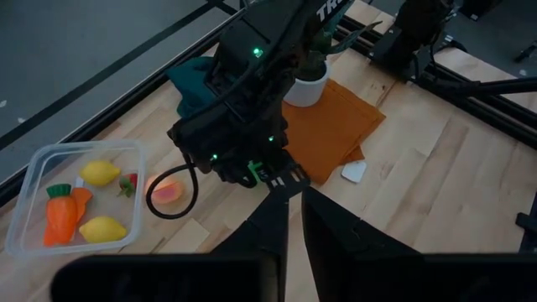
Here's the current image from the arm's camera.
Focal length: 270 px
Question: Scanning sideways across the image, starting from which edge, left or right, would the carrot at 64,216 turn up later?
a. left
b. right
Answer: b

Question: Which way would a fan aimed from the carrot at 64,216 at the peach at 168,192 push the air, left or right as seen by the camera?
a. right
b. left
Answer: a

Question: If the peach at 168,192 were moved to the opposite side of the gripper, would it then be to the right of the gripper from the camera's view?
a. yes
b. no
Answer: a

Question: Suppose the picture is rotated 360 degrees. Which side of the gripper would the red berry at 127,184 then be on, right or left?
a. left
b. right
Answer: a

